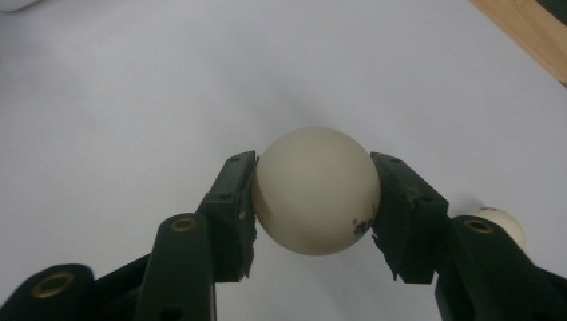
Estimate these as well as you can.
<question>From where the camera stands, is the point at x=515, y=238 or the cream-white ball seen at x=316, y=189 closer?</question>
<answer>The cream-white ball seen at x=316, y=189.</answer>
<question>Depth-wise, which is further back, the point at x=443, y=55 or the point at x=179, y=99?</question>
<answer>The point at x=443, y=55.</answer>
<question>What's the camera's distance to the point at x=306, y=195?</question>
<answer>Roughly 69 mm.</answer>
